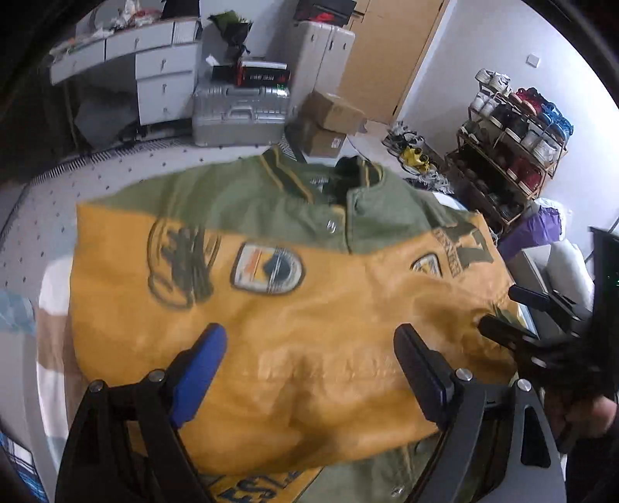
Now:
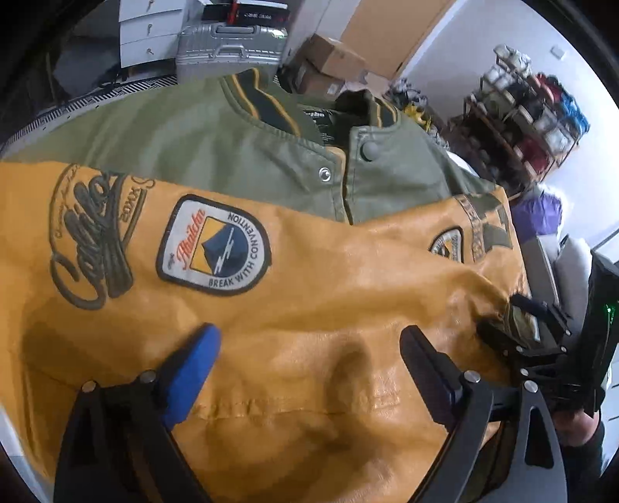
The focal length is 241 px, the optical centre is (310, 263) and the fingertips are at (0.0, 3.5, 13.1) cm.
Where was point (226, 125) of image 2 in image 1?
[263, 196]
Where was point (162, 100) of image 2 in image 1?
[213, 176]
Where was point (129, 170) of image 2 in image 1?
[201, 223]
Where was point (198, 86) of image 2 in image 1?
[237, 165]
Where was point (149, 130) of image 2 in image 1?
[209, 198]
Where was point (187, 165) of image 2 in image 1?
[241, 223]
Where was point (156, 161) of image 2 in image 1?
[219, 218]
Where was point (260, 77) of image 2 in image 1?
[279, 156]
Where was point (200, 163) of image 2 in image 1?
[249, 220]
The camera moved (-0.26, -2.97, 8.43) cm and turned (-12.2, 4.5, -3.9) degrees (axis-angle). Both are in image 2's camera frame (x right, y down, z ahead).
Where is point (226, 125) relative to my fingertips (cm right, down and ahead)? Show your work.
Same point in image 1: (263, 196)
Lens distortion: too large to triangulate
Estimated depth: about 16.0 cm
Right of the camera: about -6.7 cm
Down from the camera: about -11.0 cm
From the fingertips = (right, down, depth) - fingertips = (-6.7, -11.0, 16.0) - (0.0, 3.5, 13.1) = (-6.7, -14.5, 2.9) cm
Between the fingers? no
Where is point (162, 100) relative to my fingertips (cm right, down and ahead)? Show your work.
Same point in image 1: (213, 176)
Lens distortion: too large to triangulate
Estimated depth: about 13.7 cm
Right of the camera: about -12.5 cm
Down from the camera: about -13.6 cm
From the fingertips = (right, down, depth) - fingertips = (-12.5, -13.6, 13.7) - (0.0, 3.5, 13.1) = (-12.5, -17.1, 0.6) cm
Between the fingers? no
